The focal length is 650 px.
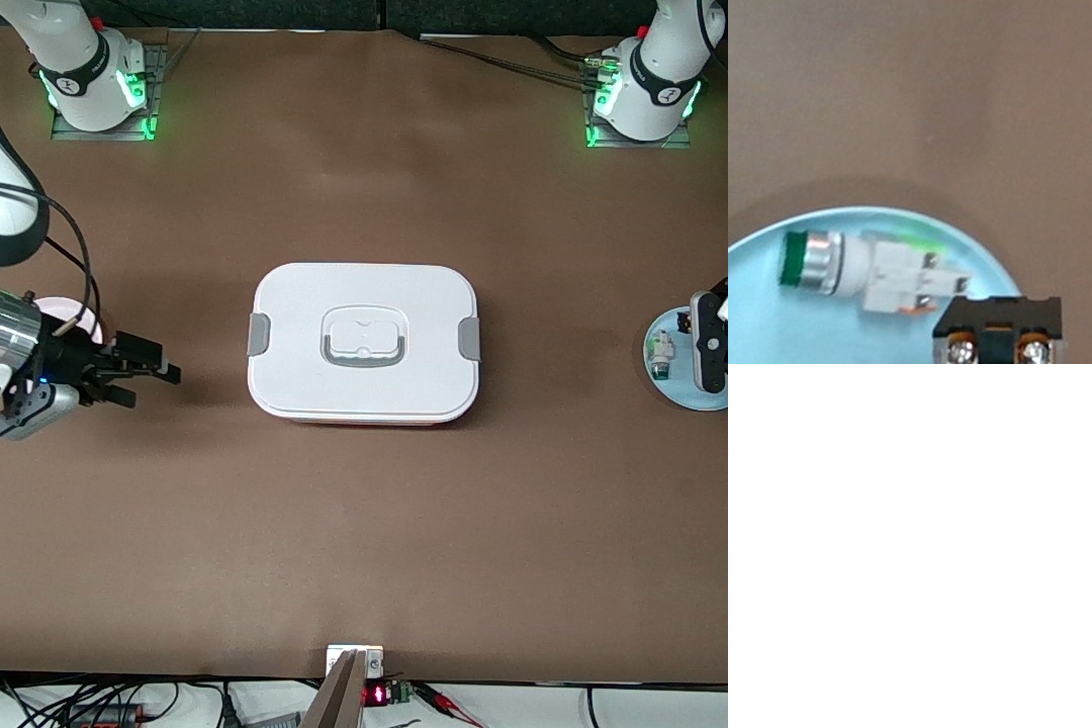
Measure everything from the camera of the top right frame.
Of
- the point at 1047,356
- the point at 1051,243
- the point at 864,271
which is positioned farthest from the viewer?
the point at 1051,243

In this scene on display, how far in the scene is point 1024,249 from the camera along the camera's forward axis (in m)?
0.338

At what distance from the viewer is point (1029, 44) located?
12.72 inches

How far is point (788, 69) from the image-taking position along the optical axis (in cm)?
29.5

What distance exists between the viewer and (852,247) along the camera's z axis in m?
0.284

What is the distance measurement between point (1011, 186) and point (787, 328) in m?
0.126

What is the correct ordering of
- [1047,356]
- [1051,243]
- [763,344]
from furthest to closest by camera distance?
[1051,243] > [763,344] > [1047,356]

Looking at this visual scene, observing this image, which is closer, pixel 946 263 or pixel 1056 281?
pixel 946 263

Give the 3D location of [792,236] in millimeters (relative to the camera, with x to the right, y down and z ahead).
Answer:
(-48, 23, 286)

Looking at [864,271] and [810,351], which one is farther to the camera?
[810,351]

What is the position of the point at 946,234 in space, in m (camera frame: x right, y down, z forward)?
(0.017, 0.025, 0.306)

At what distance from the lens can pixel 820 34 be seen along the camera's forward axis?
29.7cm

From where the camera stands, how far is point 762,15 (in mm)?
289

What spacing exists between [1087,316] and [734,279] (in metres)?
0.186

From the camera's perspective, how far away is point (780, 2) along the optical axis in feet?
0.953

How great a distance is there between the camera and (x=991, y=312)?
0.155 metres

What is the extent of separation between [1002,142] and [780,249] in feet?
0.382

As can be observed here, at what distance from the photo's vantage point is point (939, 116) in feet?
1.035

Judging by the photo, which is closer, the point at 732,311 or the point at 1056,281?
the point at 732,311

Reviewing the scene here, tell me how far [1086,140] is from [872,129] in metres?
0.115

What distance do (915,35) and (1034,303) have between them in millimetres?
178

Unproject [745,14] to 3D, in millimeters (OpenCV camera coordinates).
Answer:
(-67, -70, 288)
